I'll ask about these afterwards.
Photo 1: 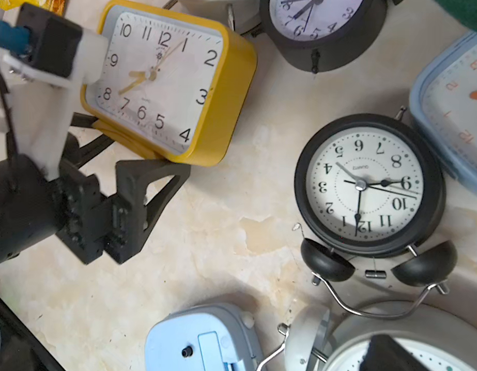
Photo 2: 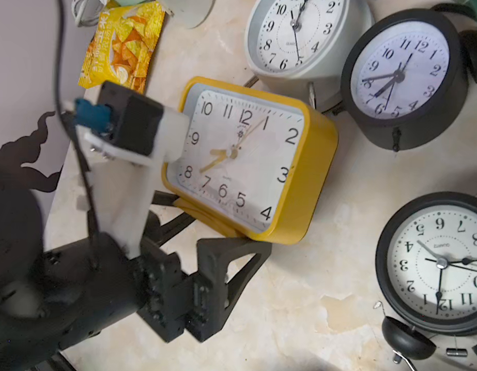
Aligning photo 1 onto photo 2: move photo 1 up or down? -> down
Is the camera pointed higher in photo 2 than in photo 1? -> yes
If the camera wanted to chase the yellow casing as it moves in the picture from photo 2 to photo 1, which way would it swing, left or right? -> left
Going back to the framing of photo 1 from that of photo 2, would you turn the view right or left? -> right
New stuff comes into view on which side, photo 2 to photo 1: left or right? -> right
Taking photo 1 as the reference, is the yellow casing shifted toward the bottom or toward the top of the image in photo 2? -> toward the bottom
